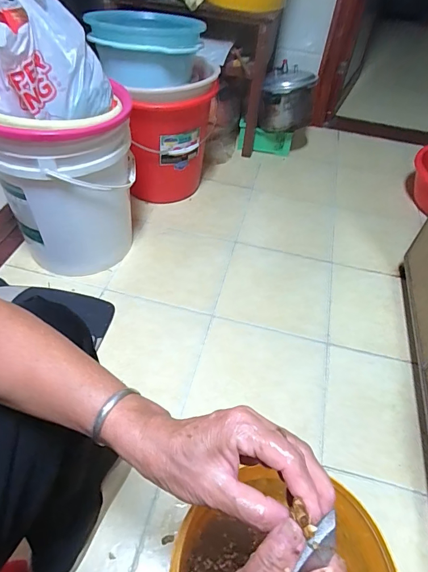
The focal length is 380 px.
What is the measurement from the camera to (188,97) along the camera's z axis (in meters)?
1.034

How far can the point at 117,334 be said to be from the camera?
91.7cm

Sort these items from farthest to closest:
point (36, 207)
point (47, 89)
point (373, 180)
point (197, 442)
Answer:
1. point (373, 180)
2. point (36, 207)
3. point (47, 89)
4. point (197, 442)

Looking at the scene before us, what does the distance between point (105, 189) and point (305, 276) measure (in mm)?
609

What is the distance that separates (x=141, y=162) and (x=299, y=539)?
1061 mm

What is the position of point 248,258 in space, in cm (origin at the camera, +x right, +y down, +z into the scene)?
(10.5, -8.4, 115.7)

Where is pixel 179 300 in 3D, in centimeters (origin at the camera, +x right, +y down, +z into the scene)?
(-9.2, 3.8, 99.6)

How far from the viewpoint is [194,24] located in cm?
103.4

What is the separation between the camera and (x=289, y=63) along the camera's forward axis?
149.3 centimetres

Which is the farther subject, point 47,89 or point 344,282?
point 344,282

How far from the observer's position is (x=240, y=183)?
1437 mm

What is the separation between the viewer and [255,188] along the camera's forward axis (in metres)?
1.414

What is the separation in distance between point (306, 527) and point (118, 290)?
851 millimetres

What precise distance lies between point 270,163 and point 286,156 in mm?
101

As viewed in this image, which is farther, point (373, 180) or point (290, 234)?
point (373, 180)

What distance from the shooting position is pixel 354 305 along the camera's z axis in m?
1.059

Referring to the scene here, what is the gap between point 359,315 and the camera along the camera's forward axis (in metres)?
1.035

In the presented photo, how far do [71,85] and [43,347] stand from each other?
62.4 cm

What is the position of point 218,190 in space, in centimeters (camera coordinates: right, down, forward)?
(1.7, -34.2, 136.2)

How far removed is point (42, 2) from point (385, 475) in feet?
3.887

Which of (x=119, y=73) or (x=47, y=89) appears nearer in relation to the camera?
(x=47, y=89)

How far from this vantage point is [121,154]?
0.864 m

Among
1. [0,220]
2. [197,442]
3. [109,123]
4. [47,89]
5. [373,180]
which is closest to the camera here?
[197,442]
